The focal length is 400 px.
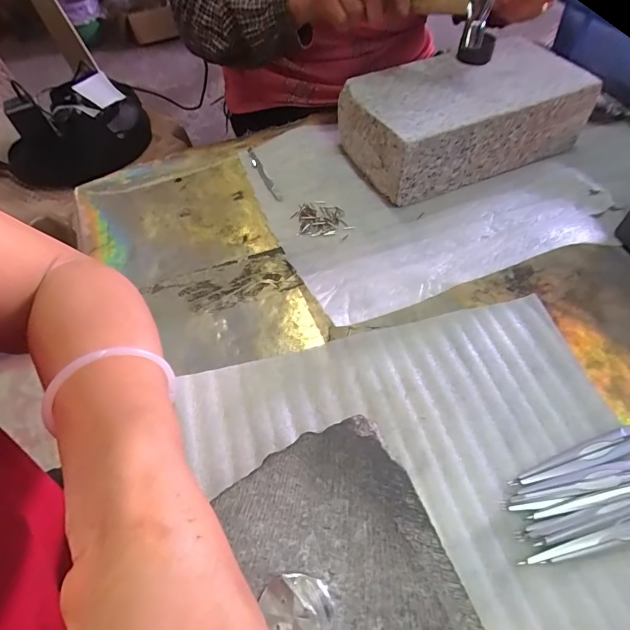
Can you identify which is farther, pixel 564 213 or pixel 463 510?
pixel 564 213

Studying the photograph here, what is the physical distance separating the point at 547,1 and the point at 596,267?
0.301 m

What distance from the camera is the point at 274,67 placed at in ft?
2.101

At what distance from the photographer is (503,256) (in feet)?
1.170

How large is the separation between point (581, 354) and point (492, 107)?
0.847ft

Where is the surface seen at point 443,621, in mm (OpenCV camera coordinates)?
(60, 143, 187)

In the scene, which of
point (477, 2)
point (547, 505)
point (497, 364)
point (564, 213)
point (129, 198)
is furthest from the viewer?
point (129, 198)

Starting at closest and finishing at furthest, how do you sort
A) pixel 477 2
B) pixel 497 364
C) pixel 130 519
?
pixel 130 519 < pixel 497 364 < pixel 477 2

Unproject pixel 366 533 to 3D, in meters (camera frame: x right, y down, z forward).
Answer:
(0.027, 0.113, 0.209)

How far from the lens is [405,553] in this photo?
20.3 cm

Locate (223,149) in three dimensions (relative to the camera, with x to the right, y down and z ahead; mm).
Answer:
(-117, -210, 510)

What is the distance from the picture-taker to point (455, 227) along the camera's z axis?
403 mm

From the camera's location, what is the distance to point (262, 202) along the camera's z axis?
45.6 centimetres

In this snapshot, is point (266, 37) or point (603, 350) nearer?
point (603, 350)

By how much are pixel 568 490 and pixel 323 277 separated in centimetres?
24.0

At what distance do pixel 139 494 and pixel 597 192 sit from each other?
0.492m

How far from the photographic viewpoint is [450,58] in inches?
17.74

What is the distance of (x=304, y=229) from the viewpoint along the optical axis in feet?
1.396

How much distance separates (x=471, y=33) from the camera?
38.2cm

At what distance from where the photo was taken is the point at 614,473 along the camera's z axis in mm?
267

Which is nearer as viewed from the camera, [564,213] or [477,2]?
[477,2]

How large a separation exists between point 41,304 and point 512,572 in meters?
0.324

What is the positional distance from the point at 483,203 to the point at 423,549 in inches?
13.77
